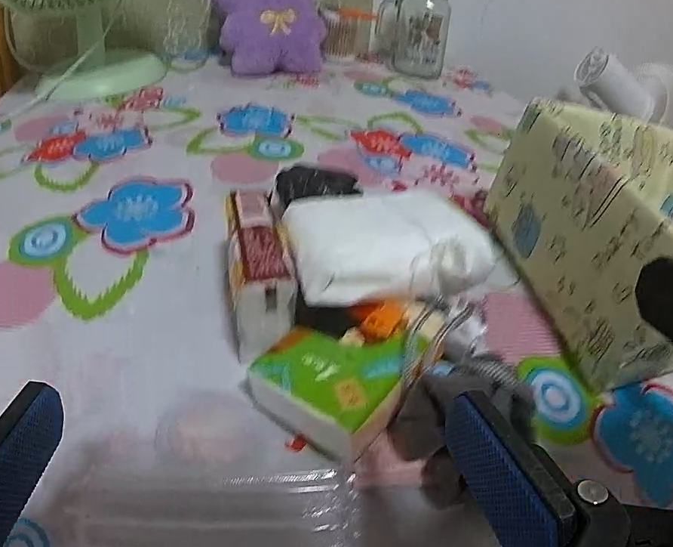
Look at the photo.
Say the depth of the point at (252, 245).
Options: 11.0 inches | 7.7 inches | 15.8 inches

7.7 inches

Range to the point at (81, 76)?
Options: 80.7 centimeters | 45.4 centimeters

45.4 centimeters

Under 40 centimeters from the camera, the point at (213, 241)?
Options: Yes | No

Yes

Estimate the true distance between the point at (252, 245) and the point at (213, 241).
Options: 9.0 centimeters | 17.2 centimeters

9.0 centimeters

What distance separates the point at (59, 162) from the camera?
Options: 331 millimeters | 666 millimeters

331 millimeters

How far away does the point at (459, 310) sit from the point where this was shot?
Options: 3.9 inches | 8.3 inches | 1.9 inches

8.3 inches

